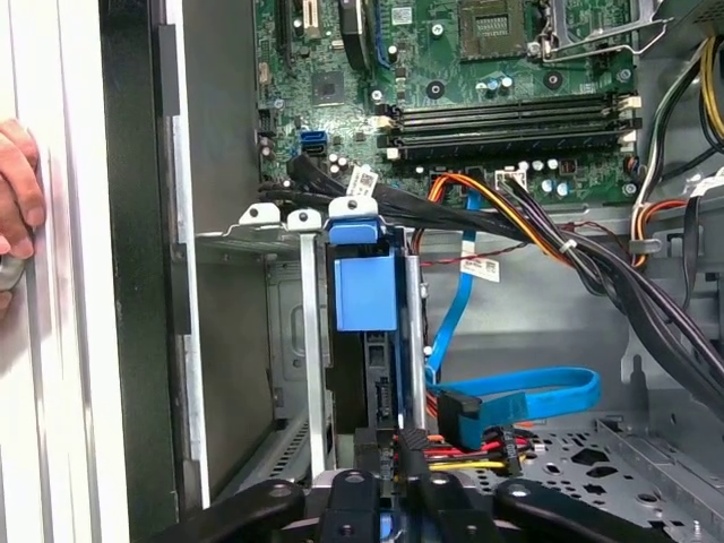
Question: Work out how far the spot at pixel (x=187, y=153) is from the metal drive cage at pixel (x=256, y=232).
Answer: 3.9 cm

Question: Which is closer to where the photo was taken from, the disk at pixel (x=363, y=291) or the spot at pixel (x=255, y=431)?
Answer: the disk at pixel (x=363, y=291)

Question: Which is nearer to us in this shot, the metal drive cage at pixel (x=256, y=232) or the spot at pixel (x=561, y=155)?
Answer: the metal drive cage at pixel (x=256, y=232)

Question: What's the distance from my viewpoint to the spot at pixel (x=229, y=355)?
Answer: 23.8 cm

